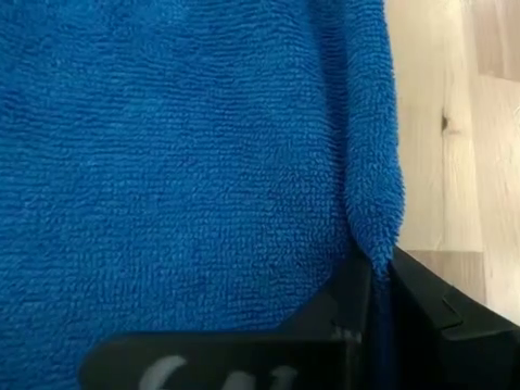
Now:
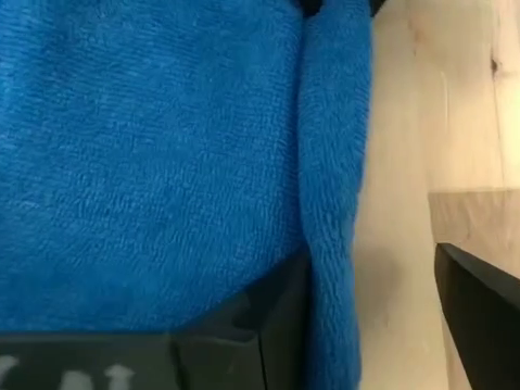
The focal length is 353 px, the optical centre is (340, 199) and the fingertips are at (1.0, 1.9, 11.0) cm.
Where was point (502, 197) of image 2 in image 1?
[441, 258]
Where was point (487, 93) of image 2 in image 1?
[436, 151]
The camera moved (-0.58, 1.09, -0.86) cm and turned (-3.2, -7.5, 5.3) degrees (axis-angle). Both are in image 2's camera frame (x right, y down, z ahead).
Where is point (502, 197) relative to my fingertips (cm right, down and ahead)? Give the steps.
Same point in image 1: (441, 258)
Lens distortion: small
Without the rotation = (441, 258) rotated by (3.2, 7.5, -5.3) degrees = (497, 228)
Disparity in y = 228 − 197 = 31 px
Pixels from centre = 228 − 199 = 29 px
Depth = (focal length × move down − pixels from centre × move ahead) / disparity = (353 × 1.09 − 29 × (-0.86)) / 31 = (384.77 − (-24.94)) / 31 = 409.71 / 31 = 13.2 cm
Right of the camera = (x − centre x) × depth / focal length = (502 − 340) × 13.2 / 353 = 6.1 cm
Down from the camera = (y − centre y) × depth / focal length = (197 − 199) × 13.2 / 353 = -0.1 cm
From the fingertips = (right, down, depth) − fingertips = (6.1, -0.1, 13.2) − (1.0, 1.9, 11.0) = (5.1, -2.0, 2.2) cm
Would the fingertips close on that exact spot? no
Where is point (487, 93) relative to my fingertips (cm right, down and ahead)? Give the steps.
Same point in image 1: (436, 151)
Lens distortion: small
Without the rotation = (436, 151) rotated by (3.2, 7.5, -5.3) degrees = (483, 117)
Disparity in y = 117 − 93 = 24 px
Pixels from centre = 117 − 199 = -82 px
Depth = (focal length × move down − pixels from centre × move ahead) / disparity = (353 × 1.09 − (-82) × (-0.86)) / 24 = (384.77 − 70.52) / 24 = 314.25 / 24 = 13.1 cm
Right of the camera = (x − centre x) × depth / focal length = (487 − 340) × 13.1 / 353 = 5.5 cm
Down from the camera = (y − centre y) × depth / focal length = (93 − 199) × 13.1 / 353 = -3.9 cm
From the fingertips = (right, down, depth) − fingertips = (5.5, -3.9, 13.1) − (1.0, 1.9, 11.0) = (4.5, -5.8, 2.1) cm
Would the fingertips close on that exact spot? no
